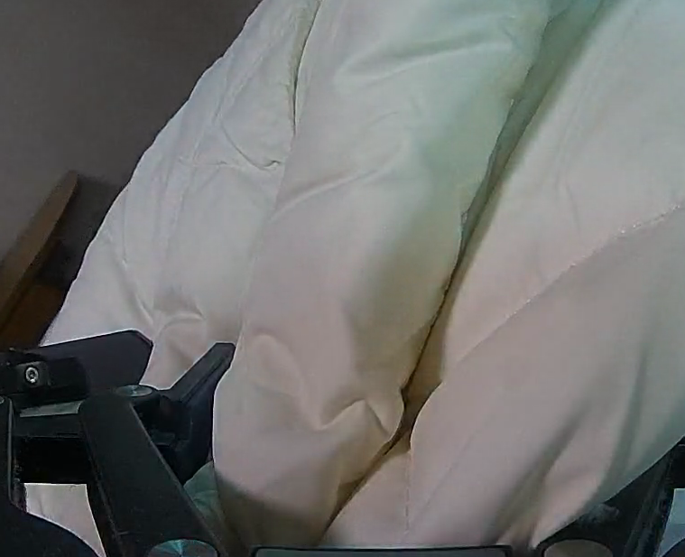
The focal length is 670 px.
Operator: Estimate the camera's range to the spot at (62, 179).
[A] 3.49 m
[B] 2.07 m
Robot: B
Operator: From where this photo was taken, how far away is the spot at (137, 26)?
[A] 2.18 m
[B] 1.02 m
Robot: A
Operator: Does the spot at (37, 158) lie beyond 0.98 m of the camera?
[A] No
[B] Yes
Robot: B
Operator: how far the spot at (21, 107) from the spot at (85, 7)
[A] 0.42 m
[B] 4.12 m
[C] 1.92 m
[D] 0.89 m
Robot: A
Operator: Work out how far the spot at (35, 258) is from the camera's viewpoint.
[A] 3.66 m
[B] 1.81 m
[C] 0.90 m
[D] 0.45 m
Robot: B
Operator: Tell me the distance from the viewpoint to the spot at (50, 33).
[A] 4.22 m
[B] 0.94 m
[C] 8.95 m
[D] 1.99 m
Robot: D
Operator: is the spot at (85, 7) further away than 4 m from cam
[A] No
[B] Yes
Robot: A
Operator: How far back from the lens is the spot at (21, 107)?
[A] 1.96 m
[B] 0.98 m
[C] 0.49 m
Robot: A
